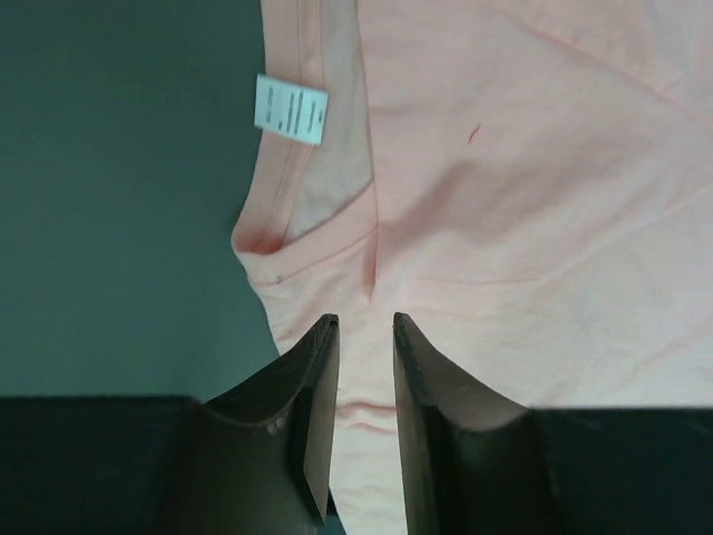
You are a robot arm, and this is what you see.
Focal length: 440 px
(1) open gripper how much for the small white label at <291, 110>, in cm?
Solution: About 3.4 cm across.
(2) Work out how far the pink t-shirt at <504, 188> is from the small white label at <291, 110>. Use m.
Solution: Just about 0.120 m.
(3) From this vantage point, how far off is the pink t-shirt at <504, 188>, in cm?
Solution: 23.8 cm, roughly.
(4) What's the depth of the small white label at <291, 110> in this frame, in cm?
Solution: The camera is 21.0 cm from the small white label at <291, 110>.
